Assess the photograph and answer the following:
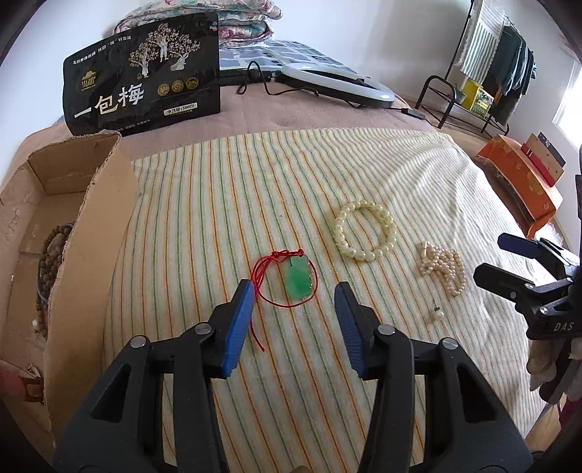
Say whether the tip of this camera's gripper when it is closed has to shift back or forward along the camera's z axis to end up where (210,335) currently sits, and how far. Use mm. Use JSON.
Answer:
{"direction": "back", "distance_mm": 60}

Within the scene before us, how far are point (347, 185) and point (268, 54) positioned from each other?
77.0cm

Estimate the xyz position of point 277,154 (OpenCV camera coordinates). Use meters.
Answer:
(-0.015, -0.077, 0.221)

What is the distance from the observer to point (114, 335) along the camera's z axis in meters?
0.099

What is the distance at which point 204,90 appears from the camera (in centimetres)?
23.6

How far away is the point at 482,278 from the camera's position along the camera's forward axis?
11.8 centimetres

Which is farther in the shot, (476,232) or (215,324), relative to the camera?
(476,232)

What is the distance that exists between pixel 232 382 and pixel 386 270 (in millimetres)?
132

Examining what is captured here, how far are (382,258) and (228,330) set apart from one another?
0.429 ft

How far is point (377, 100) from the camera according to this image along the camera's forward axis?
0.340 metres

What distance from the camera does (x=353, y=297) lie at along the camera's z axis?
0.315 feet

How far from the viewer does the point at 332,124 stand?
0.952 feet

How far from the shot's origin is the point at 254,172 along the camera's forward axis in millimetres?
200

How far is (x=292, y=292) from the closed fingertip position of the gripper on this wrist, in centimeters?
1.0

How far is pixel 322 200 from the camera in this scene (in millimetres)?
190

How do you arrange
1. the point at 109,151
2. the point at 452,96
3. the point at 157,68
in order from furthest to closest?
the point at 452,96, the point at 157,68, the point at 109,151

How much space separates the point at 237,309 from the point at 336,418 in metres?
0.092

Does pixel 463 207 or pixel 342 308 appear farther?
pixel 463 207

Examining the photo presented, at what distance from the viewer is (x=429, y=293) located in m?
0.152

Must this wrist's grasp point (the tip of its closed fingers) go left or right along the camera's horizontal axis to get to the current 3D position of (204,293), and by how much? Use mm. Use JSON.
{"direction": "left", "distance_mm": 54}

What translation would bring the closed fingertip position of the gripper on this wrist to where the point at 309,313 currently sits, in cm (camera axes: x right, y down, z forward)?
(1.1, 1.7, 0.3)

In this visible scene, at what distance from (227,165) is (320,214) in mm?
99

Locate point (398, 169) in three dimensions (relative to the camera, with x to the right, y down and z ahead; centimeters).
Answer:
(12.7, -7.1, 23.8)

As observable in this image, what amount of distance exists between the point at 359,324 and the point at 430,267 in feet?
0.405

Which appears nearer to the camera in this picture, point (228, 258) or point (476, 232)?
point (228, 258)

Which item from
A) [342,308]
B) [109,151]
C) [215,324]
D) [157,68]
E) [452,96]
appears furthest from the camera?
[452,96]

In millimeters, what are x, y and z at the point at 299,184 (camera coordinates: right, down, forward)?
(7, -40, 198)
